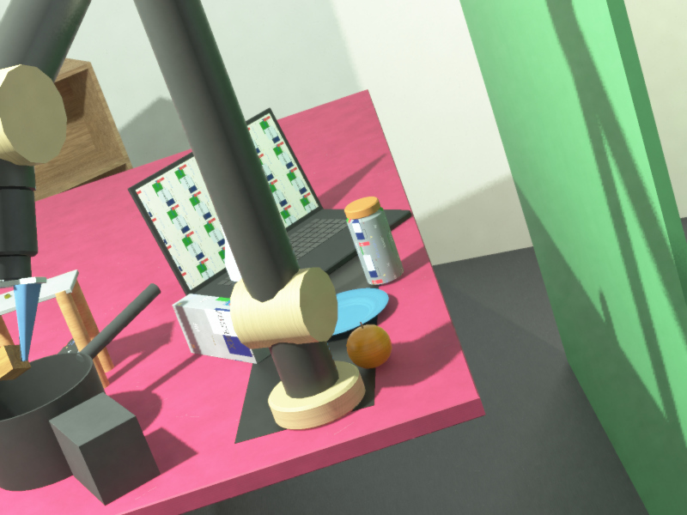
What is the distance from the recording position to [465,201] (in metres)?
4.618

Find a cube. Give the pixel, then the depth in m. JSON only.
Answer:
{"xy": [11, 362], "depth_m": 1.383}

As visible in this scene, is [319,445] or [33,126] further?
[319,445]

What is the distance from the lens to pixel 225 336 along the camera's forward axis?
7.054 ft

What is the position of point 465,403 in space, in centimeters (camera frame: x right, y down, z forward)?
(15.7, 18.9, 179.8)

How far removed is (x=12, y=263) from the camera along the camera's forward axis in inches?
54.49

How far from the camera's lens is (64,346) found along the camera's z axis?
2.474m

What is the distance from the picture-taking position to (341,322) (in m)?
2.157

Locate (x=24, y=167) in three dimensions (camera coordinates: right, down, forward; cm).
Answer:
(-31.9, -9.0, 139.4)

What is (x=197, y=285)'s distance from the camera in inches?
97.69

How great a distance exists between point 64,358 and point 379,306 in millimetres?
483

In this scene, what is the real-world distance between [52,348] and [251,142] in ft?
2.852

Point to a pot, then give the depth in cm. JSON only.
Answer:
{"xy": [43, 383], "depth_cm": 212.4}

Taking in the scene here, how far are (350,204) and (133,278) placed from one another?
639mm

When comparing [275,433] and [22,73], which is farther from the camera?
[275,433]

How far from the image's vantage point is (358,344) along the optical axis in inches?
76.68

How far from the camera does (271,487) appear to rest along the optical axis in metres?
3.679

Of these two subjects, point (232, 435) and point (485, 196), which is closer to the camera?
point (232, 435)

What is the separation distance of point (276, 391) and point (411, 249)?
52.6 cm
